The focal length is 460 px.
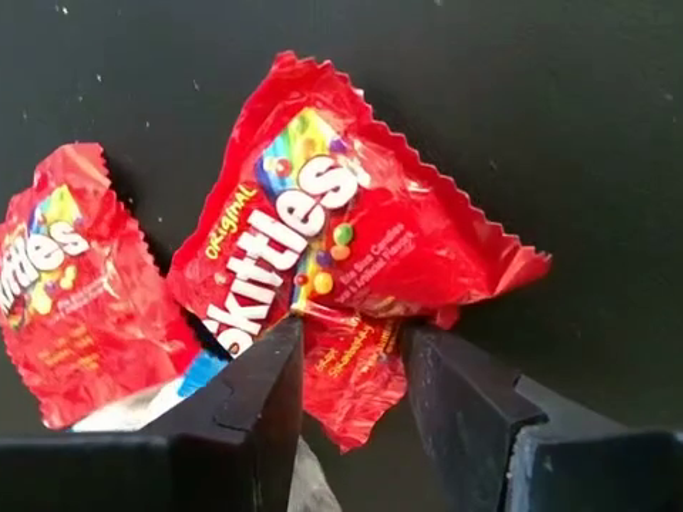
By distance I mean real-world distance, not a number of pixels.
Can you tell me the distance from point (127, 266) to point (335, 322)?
69 mm

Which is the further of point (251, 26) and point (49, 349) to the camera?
point (49, 349)

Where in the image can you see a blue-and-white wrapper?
(202,373)

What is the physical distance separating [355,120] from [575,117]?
0.043m

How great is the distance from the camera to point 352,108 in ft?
0.308

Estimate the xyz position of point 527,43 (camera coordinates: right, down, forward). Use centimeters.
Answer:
(3.6, -4.1, 9.1)

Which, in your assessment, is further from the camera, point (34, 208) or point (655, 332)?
point (34, 208)

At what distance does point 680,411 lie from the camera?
103 mm

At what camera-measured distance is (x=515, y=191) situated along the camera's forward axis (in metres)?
0.100

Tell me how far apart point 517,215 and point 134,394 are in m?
0.120

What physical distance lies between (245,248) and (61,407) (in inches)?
3.78

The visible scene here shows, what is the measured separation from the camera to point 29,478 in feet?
0.111

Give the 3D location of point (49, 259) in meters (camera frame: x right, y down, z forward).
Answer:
(-0.089, 0.001, 0.134)

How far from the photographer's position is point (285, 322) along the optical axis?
97mm

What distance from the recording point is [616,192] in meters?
0.094

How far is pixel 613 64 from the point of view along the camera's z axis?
8.8 centimetres

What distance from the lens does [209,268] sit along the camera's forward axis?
0.358 ft
